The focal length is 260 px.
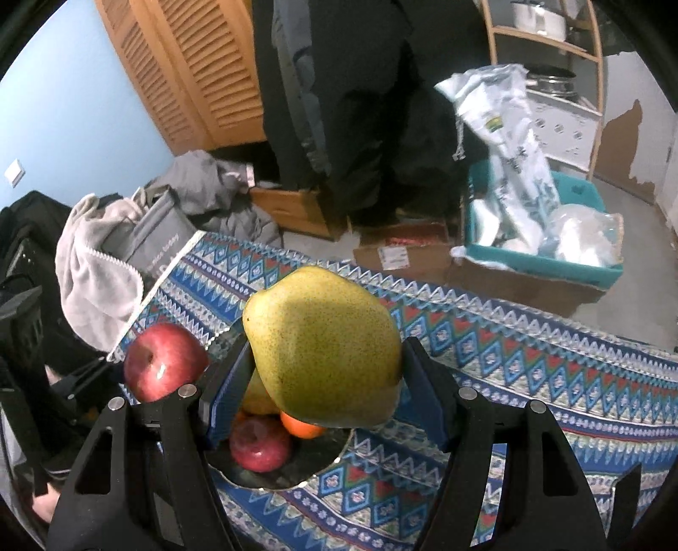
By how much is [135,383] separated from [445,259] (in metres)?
0.687

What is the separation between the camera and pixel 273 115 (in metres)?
0.520

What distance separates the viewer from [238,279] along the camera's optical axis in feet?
1.510

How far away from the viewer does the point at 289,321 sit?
92mm

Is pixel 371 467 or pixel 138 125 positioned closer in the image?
pixel 371 467

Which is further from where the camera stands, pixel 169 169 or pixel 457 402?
pixel 169 169

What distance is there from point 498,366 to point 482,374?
2.4 cm

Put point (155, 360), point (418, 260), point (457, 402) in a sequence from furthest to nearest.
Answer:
point (418, 260) → point (155, 360) → point (457, 402)

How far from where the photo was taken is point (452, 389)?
0.243 feet

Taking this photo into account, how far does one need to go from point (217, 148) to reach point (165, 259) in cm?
49.9

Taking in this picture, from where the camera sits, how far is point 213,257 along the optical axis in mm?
495

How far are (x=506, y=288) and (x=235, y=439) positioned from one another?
502mm

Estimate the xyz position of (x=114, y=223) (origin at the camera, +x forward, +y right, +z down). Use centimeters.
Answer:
(43.3, -47.8, -11.4)

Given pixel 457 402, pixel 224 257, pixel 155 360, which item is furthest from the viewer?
pixel 224 257

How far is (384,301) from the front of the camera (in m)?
0.343

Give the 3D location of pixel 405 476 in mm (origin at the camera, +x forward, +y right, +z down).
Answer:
(202, 80, 209)

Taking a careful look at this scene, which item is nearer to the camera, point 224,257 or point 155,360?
point 155,360

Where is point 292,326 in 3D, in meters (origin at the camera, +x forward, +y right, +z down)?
(0.092, -0.013, 0.019)

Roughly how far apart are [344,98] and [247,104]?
39.7 centimetres

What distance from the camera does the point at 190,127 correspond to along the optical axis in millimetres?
783

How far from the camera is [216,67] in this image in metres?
0.519

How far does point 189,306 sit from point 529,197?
2.217 feet

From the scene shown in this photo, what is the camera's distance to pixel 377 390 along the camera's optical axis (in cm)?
9.5
